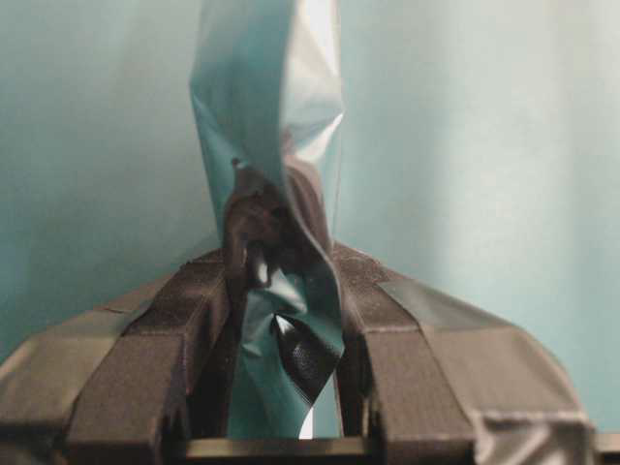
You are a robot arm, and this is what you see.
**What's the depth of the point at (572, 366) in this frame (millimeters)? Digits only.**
157

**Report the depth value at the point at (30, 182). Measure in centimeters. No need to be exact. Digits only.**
16

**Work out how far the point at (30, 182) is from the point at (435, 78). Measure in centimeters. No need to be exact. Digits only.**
12

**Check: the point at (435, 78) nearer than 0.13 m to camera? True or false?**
False.

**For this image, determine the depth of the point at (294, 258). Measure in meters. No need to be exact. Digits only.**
0.13

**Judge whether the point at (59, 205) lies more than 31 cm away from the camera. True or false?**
False.

